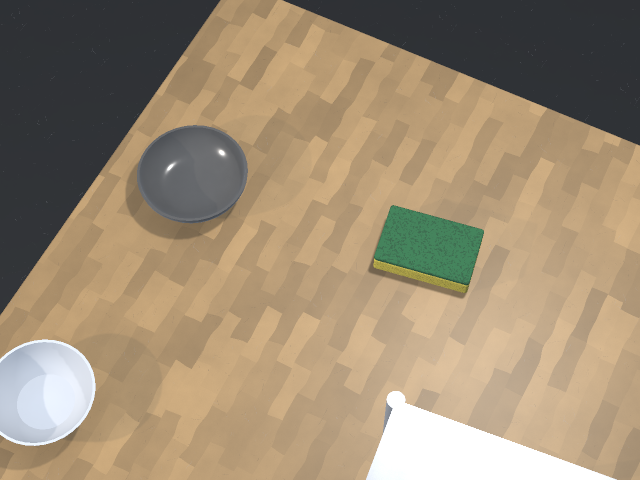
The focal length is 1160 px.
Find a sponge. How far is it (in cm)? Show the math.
Position in the image: (428, 248)
Opposite edges: (381, 235), (475, 261)
Apparent size = sqrt((475 - 381)^2 + (261 - 235)^2) = 98 px
Actual size: about 11.1 cm
Distance = focal length * actual size / apparent size = 1160 * 11.1 / 98 = 131.4 cm
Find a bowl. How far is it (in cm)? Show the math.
Position in the image: (192, 174)
Opposite edges: (137, 174), (247, 174)
Apparent size = 247 - 137 = 110 px
Actual size: about 12.9 cm
Distance = focal length * actual size / apparent size = 1160 * 12.9 / 110 = 136.0 cm
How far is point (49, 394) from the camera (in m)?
1.271
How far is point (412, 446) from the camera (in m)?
0.905
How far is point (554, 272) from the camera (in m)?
1.336
